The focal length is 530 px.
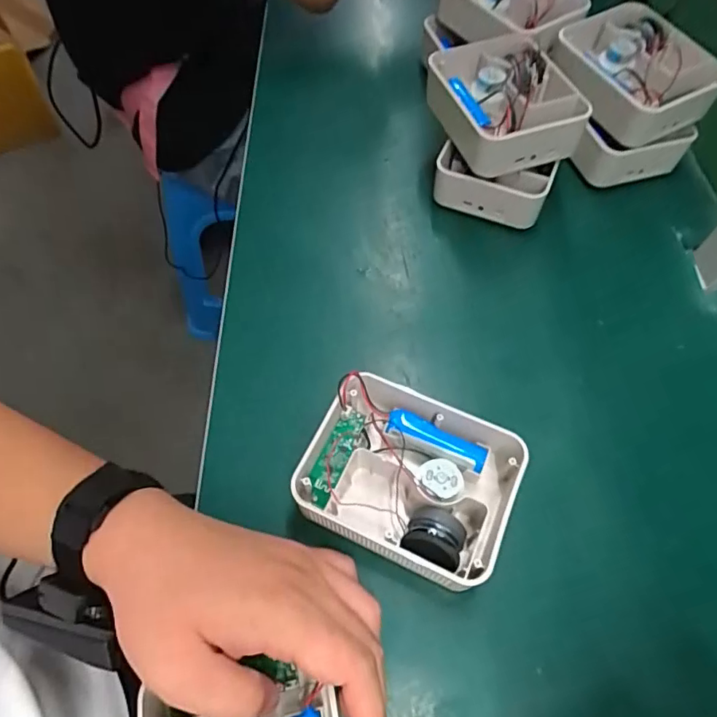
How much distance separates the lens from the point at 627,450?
387 millimetres

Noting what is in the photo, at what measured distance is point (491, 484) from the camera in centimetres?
35.8

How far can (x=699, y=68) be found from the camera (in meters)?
0.453

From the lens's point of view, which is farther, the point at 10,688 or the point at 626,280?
the point at 626,280

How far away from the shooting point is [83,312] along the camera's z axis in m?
1.706

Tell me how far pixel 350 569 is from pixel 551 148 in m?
0.366

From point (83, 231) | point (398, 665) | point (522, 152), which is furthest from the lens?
point (83, 231)

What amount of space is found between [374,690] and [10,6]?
2106 millimetres

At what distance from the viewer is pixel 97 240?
1.480 metres

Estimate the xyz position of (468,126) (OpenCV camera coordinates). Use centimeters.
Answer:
(9.1, -19.2, 43.7)

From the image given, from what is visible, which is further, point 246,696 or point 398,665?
point 398,665

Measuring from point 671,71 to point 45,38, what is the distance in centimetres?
189.4

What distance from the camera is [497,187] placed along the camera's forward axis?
454mm

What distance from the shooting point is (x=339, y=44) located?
58.3 cm

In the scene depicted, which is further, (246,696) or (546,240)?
(546,240)

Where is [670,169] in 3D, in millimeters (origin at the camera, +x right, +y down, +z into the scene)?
(298, -181, 505)

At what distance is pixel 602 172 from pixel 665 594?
35.8 centimetres

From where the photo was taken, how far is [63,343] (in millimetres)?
1795

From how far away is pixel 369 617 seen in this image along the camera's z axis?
294 mm

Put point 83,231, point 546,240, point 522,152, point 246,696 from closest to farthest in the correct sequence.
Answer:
point 246,696 → point 522,152 → point 546,240 → point 83,231

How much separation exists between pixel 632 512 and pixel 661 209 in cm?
29.4

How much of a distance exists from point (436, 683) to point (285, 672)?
0.291ft

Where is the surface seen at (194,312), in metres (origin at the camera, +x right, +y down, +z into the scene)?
(-0.365, -0.102, 1.179)
